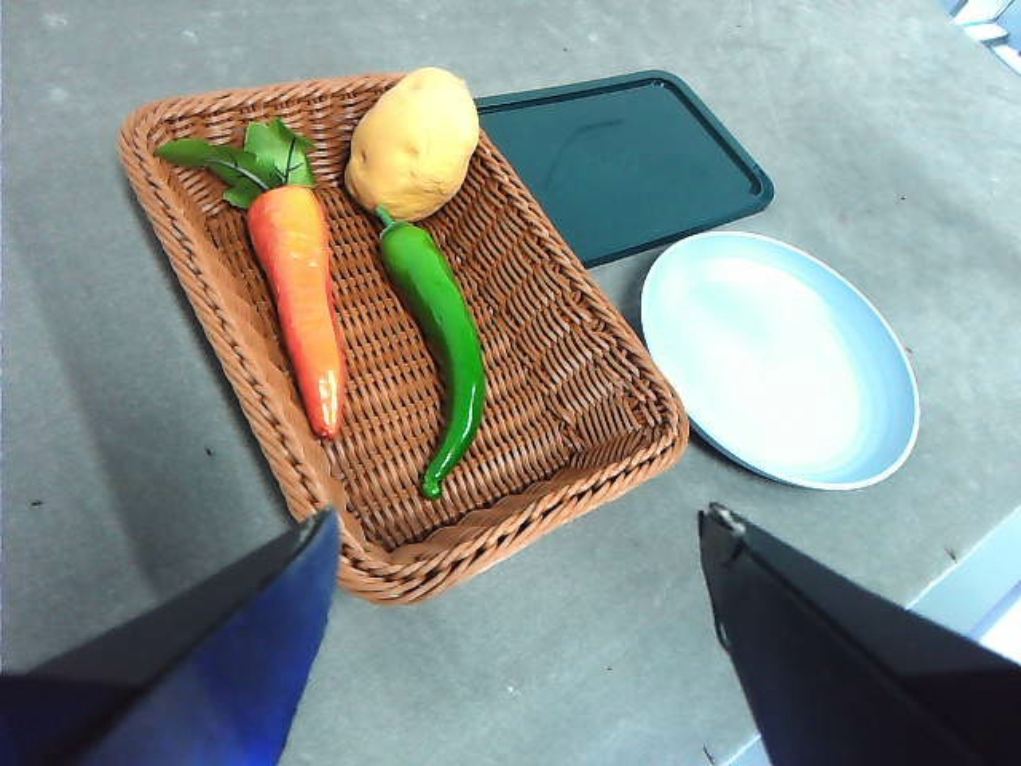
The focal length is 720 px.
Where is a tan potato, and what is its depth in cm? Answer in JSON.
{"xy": [415, 144], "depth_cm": 39.9}
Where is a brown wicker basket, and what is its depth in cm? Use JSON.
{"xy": [224, 329], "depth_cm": 32.2}
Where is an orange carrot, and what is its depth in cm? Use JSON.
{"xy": [299, 299], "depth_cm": 36.5}
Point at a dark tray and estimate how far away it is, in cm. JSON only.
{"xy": [630, 155], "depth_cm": 57.0}
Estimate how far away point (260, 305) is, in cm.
39.3
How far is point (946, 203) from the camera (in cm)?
67.1
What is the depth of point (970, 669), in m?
0.062
